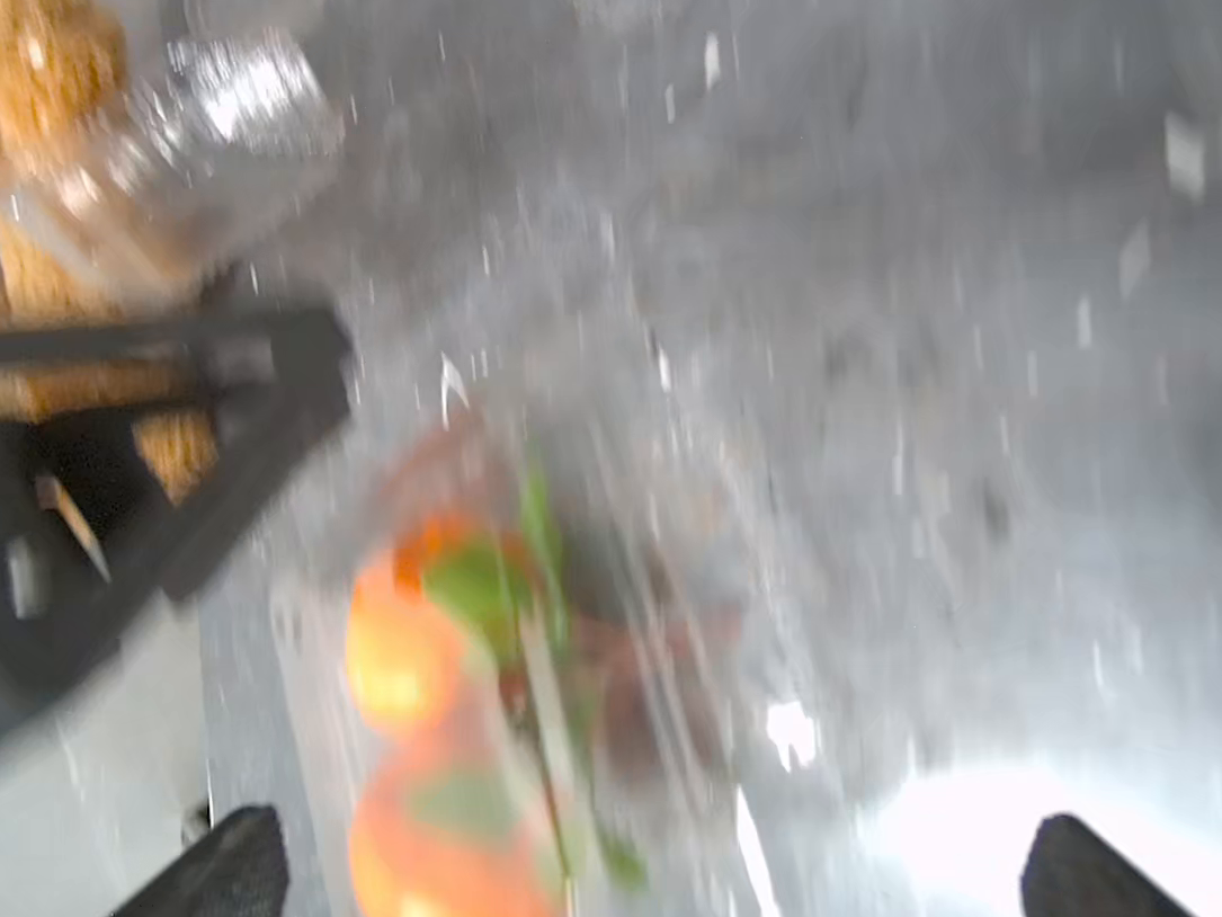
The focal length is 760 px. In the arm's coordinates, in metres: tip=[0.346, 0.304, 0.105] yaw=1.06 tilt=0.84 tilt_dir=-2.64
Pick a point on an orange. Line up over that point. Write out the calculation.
Orange: at (458, 908)
Where the gripper would land: (966, 651)
Error right in the image ≈ -0.089 m
Error up in the image ≈ -0.062 m
Image right, in the arm's axes = (cos(yaw), sin(yaw)) = (cos(1.06), sin(1.06)) = (0.489, 0.872)
Image up, in the arm's axes = (-sin(yaw), cos(yaw)) = (-0.872, 0.489)
Move = error right × image right + error up × image up = -0.089 × (0.489, 0.872) + (-0.062) × (-0.872, 0.489) = (0.011, -0.108) m
New position = tip + move = (0.346, 0.304) + (0.011, -0.108) = (0.357, 0.196) m
Distance to move = √(0.011² + (-0.108)²) = 0.109 m
Lined up already (within 0.02 m)? 0.109 ≥ 0.02, so no
